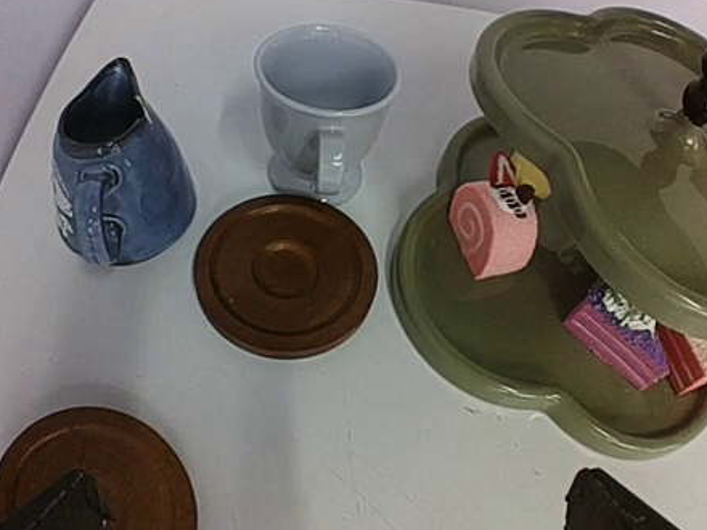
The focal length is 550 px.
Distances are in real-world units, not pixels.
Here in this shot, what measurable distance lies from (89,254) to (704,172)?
0.322 meters

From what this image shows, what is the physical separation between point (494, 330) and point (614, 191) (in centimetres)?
12.6

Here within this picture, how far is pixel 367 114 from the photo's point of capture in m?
0.283

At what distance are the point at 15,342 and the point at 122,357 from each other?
0.070 m

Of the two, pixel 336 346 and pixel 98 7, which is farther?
pixel 98 7

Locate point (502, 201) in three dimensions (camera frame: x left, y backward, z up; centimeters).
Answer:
(-8.8, -31.6, 3.7)

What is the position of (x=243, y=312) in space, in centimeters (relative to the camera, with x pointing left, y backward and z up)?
(6.2, -30.5, -2.7)

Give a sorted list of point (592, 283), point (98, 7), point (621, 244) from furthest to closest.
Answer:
point (98, 7)
point (592, 283)
point (621, 244)

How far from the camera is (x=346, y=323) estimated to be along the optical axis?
0.311 meters

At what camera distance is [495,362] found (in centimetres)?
30.9

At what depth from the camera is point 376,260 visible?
33.5 cm

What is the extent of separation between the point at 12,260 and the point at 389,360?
0.246 meters

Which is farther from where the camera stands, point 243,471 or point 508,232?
point 508,232

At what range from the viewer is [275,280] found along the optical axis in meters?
0.321

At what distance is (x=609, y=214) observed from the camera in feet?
0.695

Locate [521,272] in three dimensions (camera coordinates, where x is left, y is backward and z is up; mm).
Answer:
(-111, -350, -6)

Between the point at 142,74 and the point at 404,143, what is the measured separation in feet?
0.734

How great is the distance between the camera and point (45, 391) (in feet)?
0.875

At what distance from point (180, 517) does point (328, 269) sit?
0.166 m

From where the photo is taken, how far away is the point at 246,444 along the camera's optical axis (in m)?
0.273

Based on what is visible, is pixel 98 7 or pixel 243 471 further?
pixel 98 7

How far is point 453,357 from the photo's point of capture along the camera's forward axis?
0.306 metres

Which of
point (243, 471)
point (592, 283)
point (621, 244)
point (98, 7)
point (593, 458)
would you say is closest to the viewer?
point (621, 244)
